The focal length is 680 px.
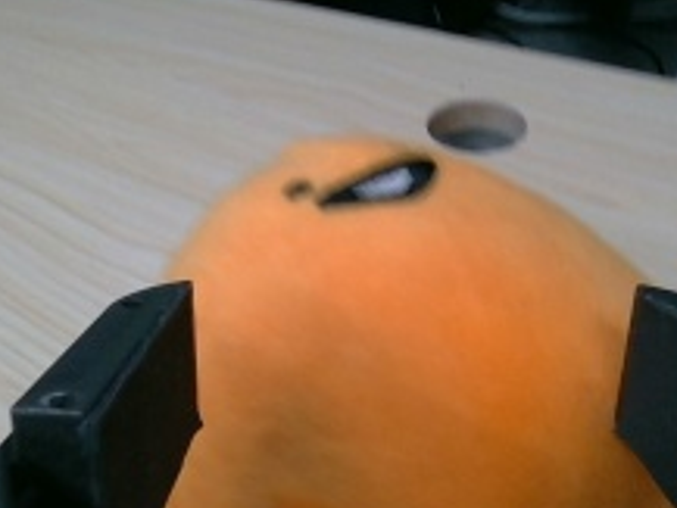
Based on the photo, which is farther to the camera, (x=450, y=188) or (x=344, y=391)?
(x=450, y=188)

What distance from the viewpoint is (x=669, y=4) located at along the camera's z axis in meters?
1.905

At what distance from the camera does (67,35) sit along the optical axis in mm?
468

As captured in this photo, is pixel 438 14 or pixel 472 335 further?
pixel 438 14

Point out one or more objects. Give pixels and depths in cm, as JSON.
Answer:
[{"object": "plush toy", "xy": [416, 325], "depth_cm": 9.2}]

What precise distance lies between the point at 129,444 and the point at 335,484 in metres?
0.029

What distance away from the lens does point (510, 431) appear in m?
0.088

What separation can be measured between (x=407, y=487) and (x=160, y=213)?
0.247 meters

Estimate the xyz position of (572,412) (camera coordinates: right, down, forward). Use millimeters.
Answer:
(32, 22, 92)

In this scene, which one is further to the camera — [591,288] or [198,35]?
[198,35]

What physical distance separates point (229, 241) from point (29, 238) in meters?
0.220

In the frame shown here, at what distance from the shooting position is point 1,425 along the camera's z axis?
0.759 ft

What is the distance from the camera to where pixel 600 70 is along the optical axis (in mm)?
375

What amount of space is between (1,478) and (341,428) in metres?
0.042

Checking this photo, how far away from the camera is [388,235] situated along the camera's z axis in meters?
0.101

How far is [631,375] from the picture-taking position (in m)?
0.093

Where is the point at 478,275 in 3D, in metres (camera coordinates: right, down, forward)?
(0.020, 0.003, 0.097)

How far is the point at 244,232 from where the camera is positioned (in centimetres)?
12.0
